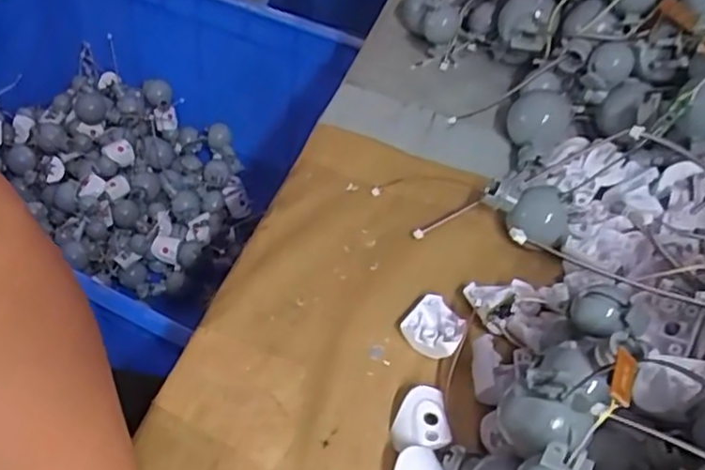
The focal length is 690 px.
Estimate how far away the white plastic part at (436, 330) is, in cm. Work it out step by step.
Edge pixels: (411, 308), (457, 350)
Physical size ~ 3.3 cm
Size in pixels = sqrt((457 - 411)**2 + (350 - 308)**2) = 62 px
Distance from the camera = focal length * physical size / size in pixels = 690 * 3.3 / 62 = 36.7 cm
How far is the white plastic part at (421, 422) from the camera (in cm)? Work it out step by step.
Edge pixels: (421, 384), (421, 447)
Physical size ~ 3.1 cm
Size in pixels = 447 - 384 = 63 px
Distance from the camera = focal length * physical size / size in pixels = 690 * 3.1 / 63 = 34.0 cm
